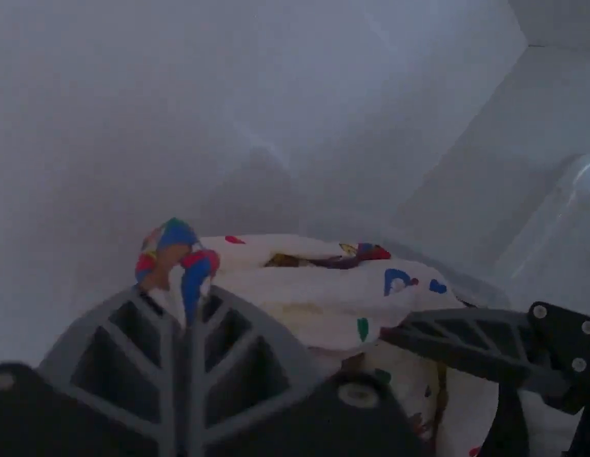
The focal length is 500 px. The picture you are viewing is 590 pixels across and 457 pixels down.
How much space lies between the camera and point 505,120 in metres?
0.815

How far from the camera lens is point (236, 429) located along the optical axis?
0.071 m

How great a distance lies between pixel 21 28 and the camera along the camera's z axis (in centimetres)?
44.3

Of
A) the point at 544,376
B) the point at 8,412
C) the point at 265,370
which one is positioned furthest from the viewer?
the point at 544,376

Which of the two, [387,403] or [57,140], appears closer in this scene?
[387,403]

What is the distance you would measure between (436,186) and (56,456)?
2.623 feet

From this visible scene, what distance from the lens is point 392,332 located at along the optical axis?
0.676ft

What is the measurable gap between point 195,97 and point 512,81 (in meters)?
0.562

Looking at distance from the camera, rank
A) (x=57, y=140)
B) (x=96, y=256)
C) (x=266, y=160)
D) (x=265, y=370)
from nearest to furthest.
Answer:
(x=265, y=370) → (x=57, y=140) → (x=96, y=256) → (x=266, y=160)

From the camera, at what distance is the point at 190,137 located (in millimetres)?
594

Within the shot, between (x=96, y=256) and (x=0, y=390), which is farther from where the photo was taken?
(x=96, y=256)

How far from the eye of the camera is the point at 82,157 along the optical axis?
527 millimetres

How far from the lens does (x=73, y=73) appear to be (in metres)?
0.489

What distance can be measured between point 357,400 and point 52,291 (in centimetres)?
57.1

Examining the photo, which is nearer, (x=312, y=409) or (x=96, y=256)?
(x=312, y=409)

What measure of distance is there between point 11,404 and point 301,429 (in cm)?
4.2

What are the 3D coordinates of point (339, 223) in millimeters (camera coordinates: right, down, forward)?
(69, -5, 765)

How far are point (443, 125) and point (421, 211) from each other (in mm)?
144

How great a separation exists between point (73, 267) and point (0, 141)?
0.576 feet

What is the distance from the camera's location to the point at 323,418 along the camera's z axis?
7.1 cm

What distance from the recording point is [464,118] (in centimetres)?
84.4

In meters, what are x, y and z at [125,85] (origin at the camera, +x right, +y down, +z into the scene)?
(-0.184, -0.157, 0.526)

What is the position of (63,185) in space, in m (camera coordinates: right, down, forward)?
(-0.256, -0.042, 0.527)
